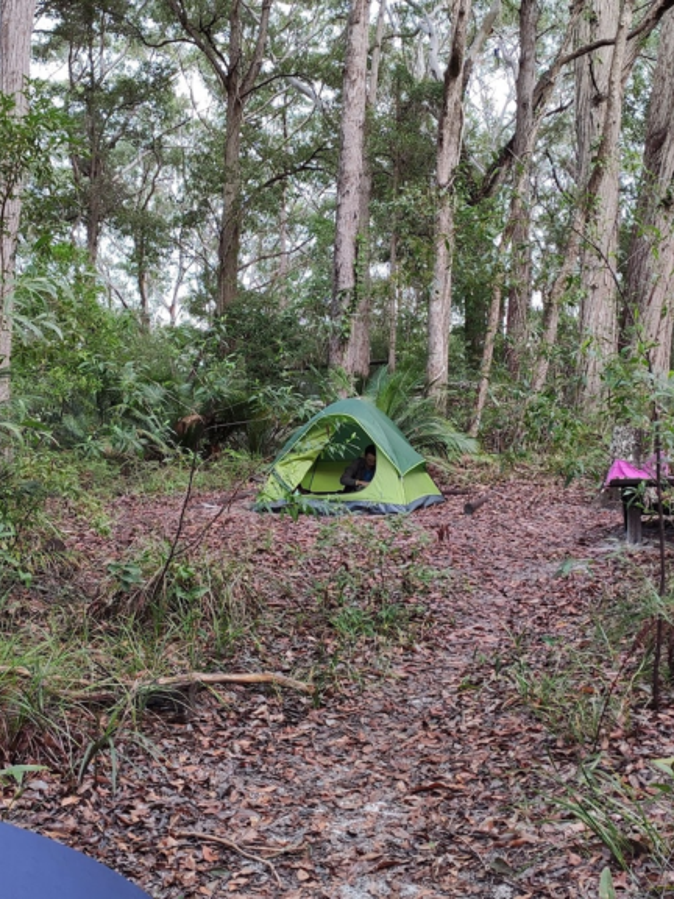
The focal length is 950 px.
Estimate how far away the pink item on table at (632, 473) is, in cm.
751.2
